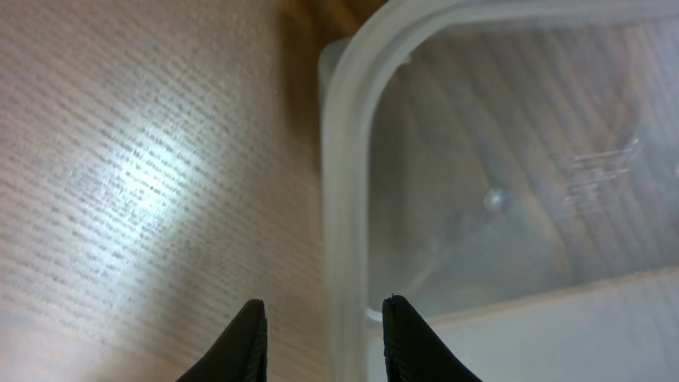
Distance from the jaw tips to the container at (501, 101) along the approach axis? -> Estimated 9.1 cm.
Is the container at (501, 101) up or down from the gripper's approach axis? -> It's up.
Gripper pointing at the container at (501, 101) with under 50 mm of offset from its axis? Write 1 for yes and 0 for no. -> 0
